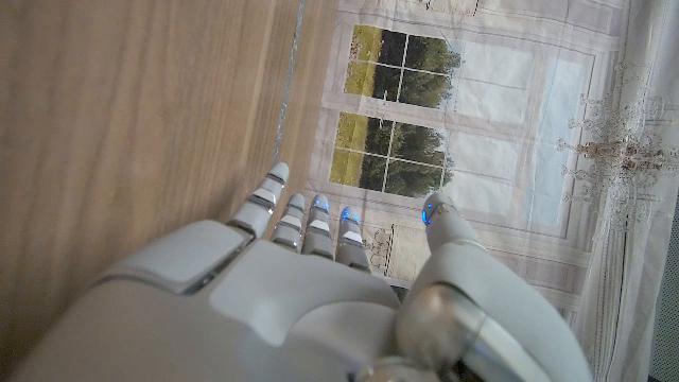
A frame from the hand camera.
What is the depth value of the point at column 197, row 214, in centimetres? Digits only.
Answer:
15
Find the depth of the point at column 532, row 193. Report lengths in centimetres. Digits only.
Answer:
54
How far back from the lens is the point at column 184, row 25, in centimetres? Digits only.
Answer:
11
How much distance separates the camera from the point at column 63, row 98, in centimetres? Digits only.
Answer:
7
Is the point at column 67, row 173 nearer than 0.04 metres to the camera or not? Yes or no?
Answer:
no
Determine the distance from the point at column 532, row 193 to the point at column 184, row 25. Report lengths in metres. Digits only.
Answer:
0.67
